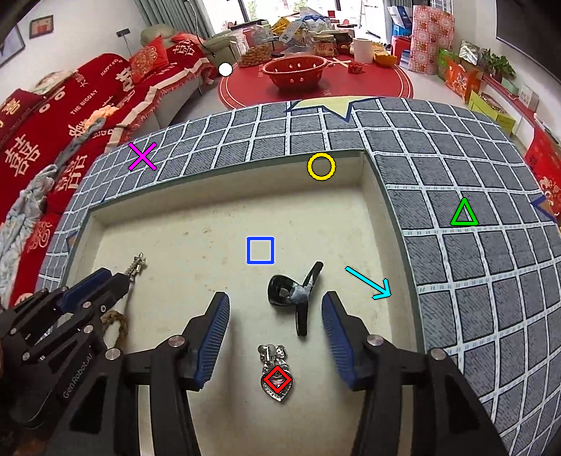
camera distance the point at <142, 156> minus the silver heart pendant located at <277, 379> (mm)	187
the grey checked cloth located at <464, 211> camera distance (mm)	140
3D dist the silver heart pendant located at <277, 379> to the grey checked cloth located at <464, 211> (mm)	186
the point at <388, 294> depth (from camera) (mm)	121
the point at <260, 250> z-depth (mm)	155
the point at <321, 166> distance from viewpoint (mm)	156
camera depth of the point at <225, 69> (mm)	1823
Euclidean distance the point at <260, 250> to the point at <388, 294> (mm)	89
